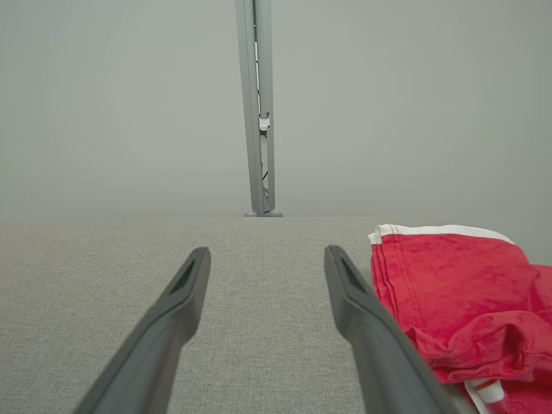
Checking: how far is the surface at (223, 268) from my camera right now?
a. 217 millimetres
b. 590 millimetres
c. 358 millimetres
c.
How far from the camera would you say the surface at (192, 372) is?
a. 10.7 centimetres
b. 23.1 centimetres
b.
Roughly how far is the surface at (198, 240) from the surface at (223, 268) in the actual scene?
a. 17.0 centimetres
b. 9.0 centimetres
b.
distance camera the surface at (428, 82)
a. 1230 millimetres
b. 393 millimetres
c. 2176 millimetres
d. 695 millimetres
d.
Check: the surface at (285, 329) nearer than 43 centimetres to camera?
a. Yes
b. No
a.
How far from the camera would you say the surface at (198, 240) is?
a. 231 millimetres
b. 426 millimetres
b.
